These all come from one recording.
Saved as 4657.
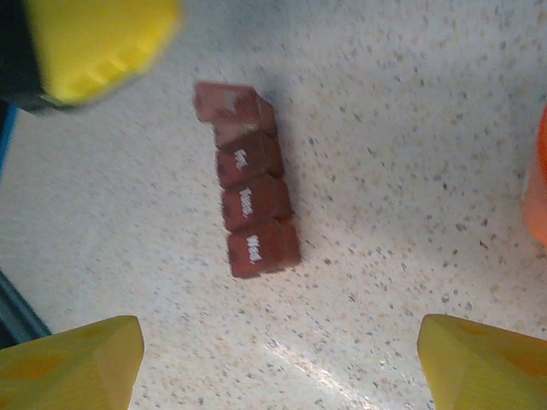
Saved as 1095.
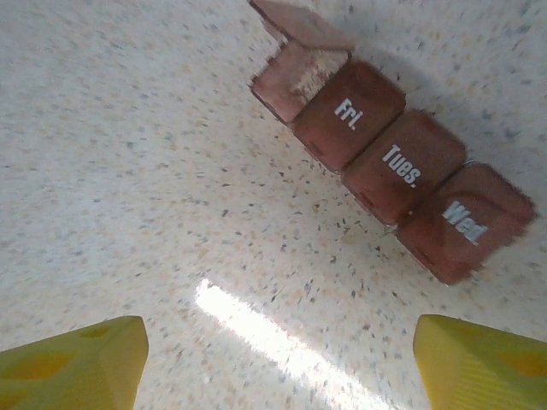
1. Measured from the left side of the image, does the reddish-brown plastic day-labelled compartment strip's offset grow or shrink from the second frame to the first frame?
shrink
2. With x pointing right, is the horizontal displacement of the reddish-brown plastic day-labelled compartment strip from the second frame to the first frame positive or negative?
negative
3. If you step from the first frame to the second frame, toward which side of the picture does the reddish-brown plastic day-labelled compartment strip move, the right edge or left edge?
right edge
